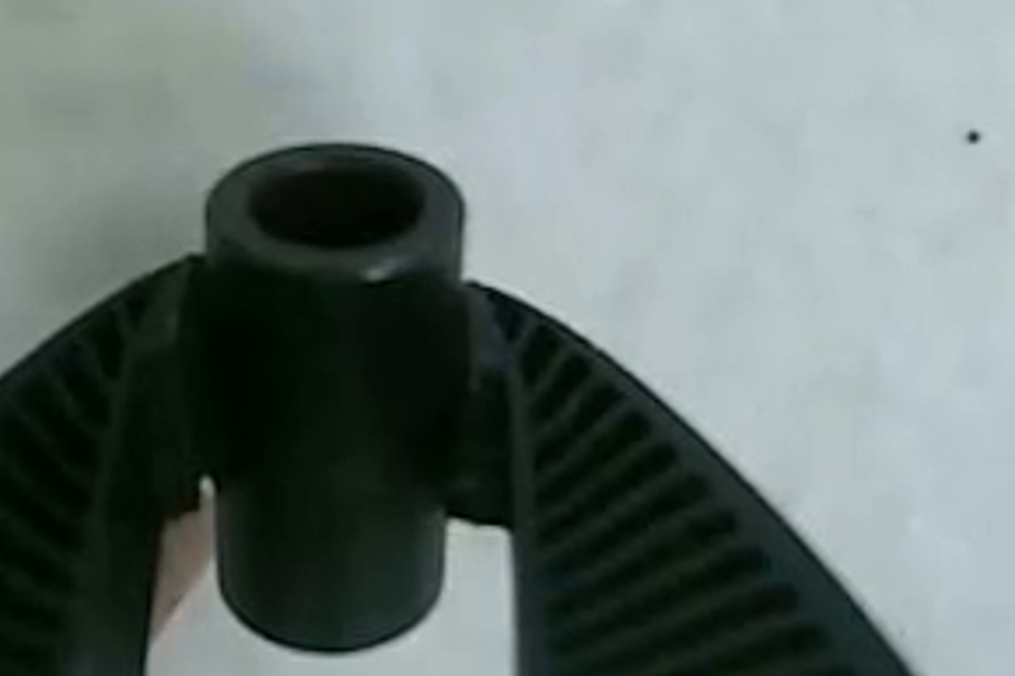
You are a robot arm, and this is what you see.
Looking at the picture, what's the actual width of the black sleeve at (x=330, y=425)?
2.1 cm.
